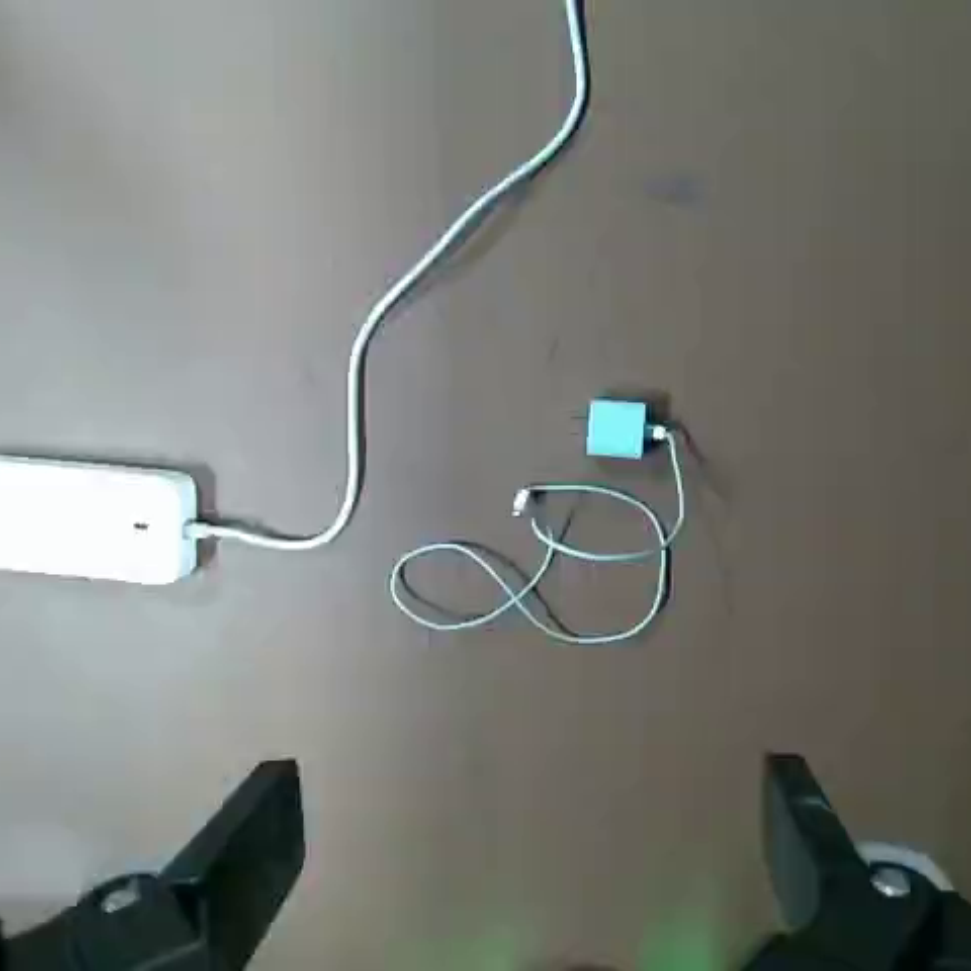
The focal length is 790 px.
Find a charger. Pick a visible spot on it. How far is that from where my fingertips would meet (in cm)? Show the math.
Where the fingertips would meet: pixel (538, 763), depth ≈ 15.6 cm
Charger: pixel (622, 431), depth ≈ 59.1 cm
Forward = object depth - fingertip depth = 59.1 - 15.6 = 43.5 cm
Right of the fingertips ≈ 3.9 cm
Down from the fingertips ≈ -9.8 cm
Straight-line distance = √(forward² + right² + down²) = √(43.5² + 3.9² + (-9.8)²) = 44.8 cm
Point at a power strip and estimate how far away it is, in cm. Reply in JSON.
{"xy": [71, 522], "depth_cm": 61.2}
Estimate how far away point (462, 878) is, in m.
0.69
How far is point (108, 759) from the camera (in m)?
0.68
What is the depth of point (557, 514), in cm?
63.1
